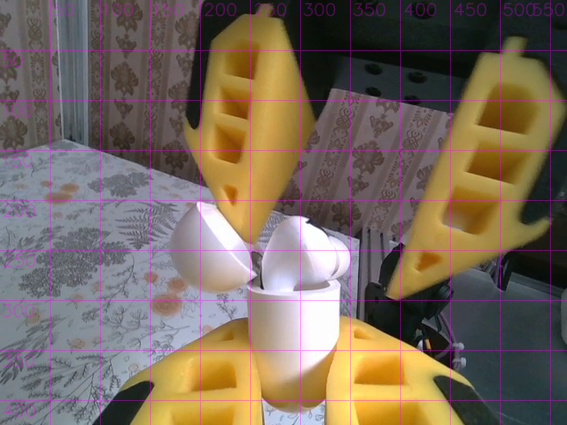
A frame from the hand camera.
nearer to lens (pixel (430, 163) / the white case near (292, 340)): The white case near (292, 340).
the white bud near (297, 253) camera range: 0.076 metres.
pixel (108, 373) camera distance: 0.349 metres.
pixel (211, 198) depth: 0.724 metres.
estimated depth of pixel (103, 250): 0.504 metres.
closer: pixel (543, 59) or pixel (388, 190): Pixel (543, 59).
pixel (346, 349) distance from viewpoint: 0.072 metres.
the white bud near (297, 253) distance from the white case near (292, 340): 0.018 metres.
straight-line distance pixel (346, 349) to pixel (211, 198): 0.676 metres.
